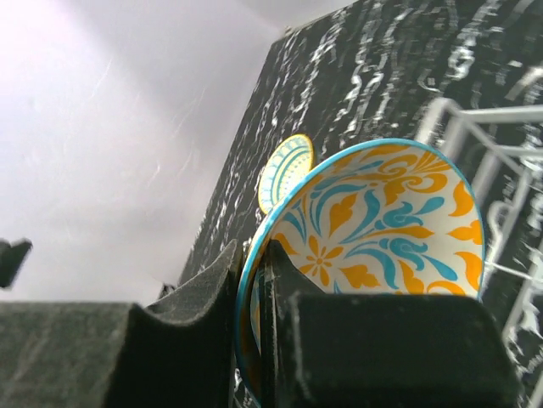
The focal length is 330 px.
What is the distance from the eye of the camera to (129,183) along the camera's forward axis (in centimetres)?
79.3

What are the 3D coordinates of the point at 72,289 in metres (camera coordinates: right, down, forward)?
(-0.476, 0.196, 0.789)

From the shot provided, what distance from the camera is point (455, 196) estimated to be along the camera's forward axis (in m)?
0.156

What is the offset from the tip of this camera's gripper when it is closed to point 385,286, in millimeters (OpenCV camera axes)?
(68, 25, 27)

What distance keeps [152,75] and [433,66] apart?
605 millimetres

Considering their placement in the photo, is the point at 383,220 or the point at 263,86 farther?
the point at 263,86

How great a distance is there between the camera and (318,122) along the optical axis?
0.568 m

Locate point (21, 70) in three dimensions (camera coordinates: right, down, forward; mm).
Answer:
(-494, -270, 651)

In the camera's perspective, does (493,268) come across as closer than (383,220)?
No

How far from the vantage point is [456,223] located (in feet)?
0.525

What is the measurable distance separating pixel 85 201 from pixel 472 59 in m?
0.773

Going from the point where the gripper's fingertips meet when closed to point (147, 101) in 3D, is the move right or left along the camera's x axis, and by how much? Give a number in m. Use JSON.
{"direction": "left", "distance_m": 0.281}

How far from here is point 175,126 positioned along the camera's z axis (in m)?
0.809

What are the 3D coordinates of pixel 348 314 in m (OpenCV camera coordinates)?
(0.008, 0.011, 0.033)

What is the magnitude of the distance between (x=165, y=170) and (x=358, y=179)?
0.735 meters

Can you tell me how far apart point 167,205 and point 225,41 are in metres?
0.430

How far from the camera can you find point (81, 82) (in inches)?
27.60

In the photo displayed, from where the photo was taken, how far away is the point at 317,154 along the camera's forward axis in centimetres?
54.0

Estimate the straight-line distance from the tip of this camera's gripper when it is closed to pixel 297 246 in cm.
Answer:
2.6

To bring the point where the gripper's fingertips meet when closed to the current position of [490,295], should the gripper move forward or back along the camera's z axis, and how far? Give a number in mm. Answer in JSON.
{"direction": "forward", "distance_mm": 126}

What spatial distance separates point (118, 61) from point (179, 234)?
428mm

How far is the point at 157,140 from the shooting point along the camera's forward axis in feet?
2.618

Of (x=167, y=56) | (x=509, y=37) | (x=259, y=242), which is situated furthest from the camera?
(x=167, y=56)

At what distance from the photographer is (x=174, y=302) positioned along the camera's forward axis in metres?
0.077

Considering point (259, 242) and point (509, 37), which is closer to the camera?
point (259, 242)

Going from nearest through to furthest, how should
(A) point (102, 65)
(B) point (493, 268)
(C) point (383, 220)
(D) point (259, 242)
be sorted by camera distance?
1. (D) point (259, 242)
2. (C) point (383, 220)
3. (B) point (493, 268)
4. (A) point (102, 65)
